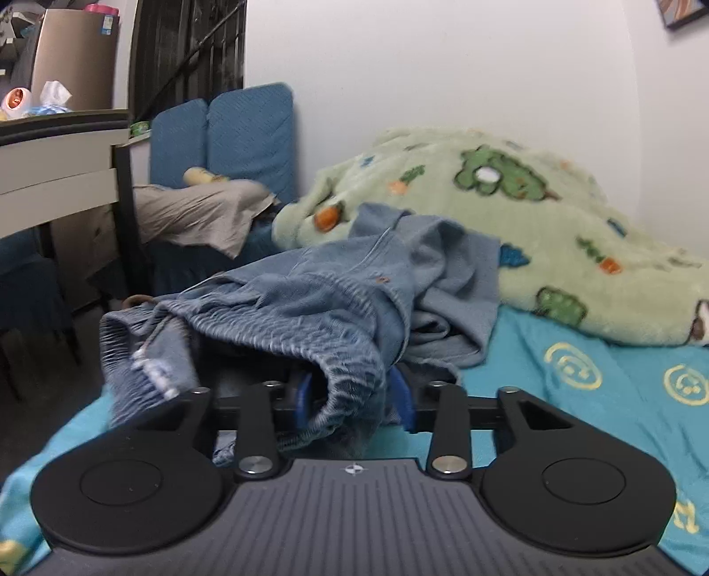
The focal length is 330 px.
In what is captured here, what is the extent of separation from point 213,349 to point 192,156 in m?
1.100

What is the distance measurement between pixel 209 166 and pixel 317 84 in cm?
48.5

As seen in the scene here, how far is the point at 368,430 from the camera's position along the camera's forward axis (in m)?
0.166

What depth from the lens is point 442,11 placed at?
0.780 metres

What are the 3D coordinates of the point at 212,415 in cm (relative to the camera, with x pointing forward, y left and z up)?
(7.9, 3.9, -3.4)

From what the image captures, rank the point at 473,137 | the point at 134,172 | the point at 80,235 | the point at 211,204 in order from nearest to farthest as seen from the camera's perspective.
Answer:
the point at 473,137 < the point at 211,204 < the point at 80,235 < the point at 134,172

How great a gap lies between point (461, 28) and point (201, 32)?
1154 mm

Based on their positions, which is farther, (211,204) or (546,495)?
(211,204)

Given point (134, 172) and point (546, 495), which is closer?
point (546, 495)

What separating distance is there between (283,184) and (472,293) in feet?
2.771

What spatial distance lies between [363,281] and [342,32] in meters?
1.099

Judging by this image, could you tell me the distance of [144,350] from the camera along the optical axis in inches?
8.21

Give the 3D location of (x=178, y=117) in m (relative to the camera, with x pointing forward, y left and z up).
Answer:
(1.019, 0.690, 0.663)

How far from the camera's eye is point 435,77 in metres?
0.882

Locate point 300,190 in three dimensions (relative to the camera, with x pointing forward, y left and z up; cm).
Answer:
(113.0, 20.0, 34.8)

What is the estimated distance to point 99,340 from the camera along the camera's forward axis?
1.022m

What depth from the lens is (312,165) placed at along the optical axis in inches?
42.84

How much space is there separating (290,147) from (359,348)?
3.359ft

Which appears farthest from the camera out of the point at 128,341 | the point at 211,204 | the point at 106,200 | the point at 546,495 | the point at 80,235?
the point at 80,235

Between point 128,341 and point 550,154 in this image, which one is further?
point 550,154

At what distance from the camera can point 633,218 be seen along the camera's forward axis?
0.845 metres

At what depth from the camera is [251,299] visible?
22.1 cm

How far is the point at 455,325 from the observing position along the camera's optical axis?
11.74 inches
